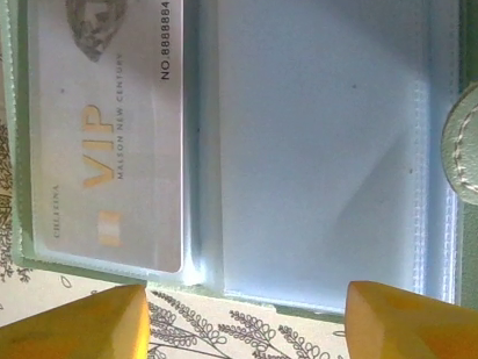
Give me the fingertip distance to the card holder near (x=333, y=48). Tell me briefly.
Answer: Looks like 6 cm.
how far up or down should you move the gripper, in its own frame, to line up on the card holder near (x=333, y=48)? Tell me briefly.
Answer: The gripper should go 4 cm up.
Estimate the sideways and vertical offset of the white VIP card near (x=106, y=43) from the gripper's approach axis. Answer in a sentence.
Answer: It's 4 cm to the left and 4 cm up in the gripper's frame.
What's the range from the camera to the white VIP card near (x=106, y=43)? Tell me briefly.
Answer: It's about 14 cm away.
